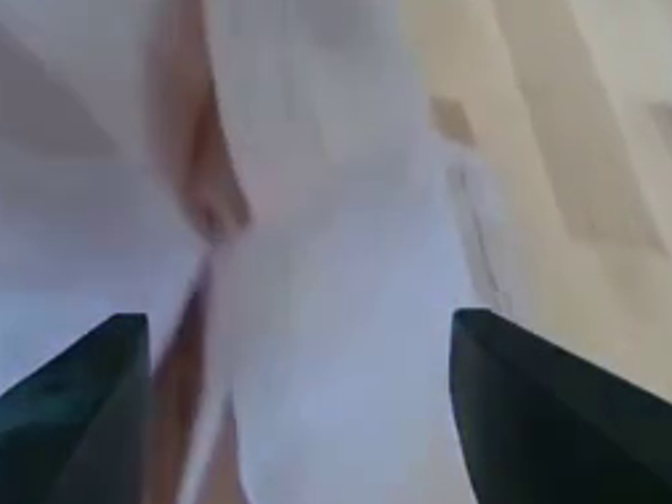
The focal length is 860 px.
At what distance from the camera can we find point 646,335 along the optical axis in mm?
303

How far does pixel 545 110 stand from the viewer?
0.349 meters

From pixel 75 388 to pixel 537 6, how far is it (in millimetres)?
349

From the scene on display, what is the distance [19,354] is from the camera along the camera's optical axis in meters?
0.200

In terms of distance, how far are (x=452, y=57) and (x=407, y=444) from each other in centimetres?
17.7

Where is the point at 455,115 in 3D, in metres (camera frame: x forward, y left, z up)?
(0.324, -0.043, 0.050)

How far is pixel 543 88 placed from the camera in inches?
14.00

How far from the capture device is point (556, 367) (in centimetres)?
9.2

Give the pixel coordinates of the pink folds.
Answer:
(160,139)

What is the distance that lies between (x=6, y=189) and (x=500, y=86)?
0.683 feet

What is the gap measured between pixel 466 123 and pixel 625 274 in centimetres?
7.6

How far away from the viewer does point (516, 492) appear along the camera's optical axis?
0.093 metres

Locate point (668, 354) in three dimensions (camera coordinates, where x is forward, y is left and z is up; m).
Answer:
(0.302, -0.107, -0.033)

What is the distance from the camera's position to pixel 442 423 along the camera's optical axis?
0.223 metres

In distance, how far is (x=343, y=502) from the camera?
209mm
